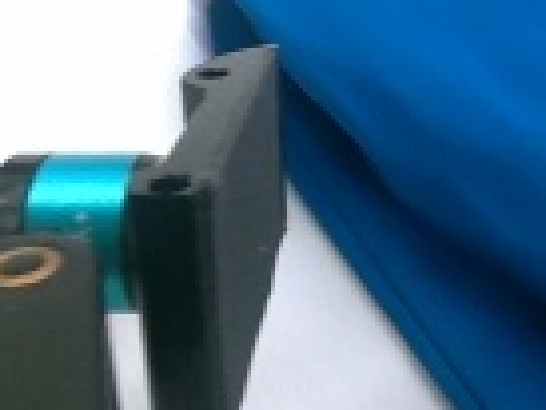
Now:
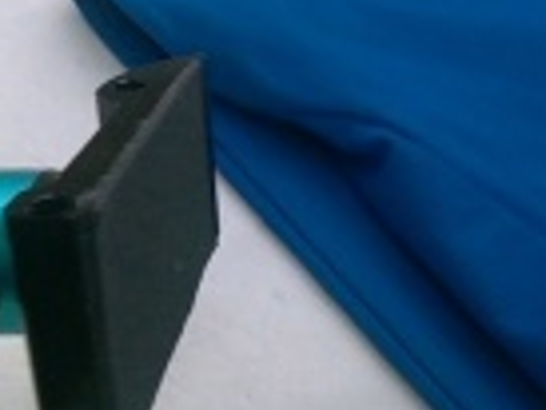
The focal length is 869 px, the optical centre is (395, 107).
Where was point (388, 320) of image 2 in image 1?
[368, 251]
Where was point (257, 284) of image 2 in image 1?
hidden
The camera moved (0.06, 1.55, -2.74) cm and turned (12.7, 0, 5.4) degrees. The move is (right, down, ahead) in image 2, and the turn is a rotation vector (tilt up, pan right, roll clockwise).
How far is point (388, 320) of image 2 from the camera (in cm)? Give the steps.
Same point in image 1: (368, 251)
Lens distortion: small
Without the rotation = (368, 251) rotated by (-12.7, 0, -5.4) degrees = (390, 462)
Parallax in y = 462 - 320 = 142 px
Pixels from centre = 462 - 107 = 355 px
Depth = (focal length · move down - pixels from centre · move ahead) / parallax = (869 · 1.55 - 355 · (-2.74)) / 142 = (1346.95 - (-972.7)) / 142 = 2319.65 / 142 = 16.3 cm
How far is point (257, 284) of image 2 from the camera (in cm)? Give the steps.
Same point in image 1: hidden, so can't triangulate
Estimated depth ≈ 16.7 cm
